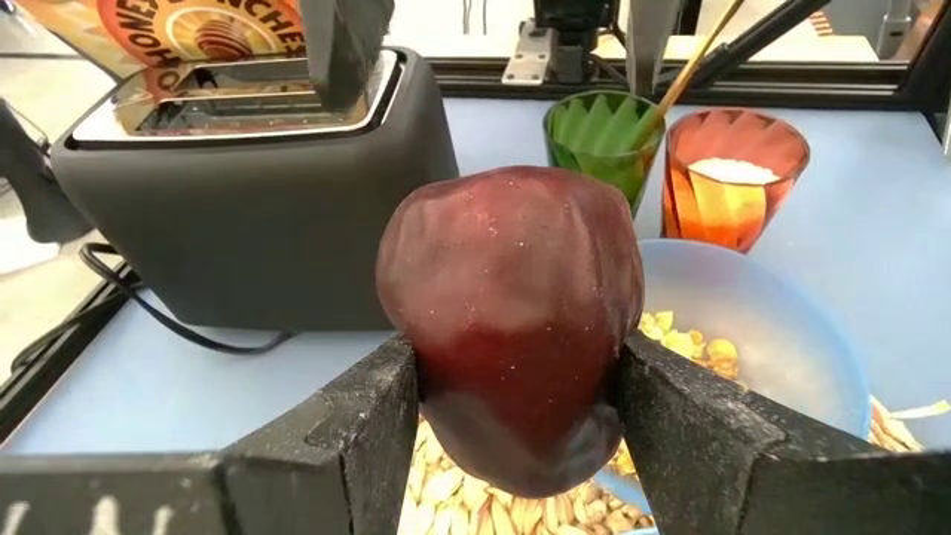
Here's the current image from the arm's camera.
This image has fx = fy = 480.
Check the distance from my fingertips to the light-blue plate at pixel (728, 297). 25.2 cm
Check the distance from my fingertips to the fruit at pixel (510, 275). 3.4 cm
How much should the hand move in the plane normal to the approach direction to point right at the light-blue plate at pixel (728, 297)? right 15.1 cm, down 6.6 cm
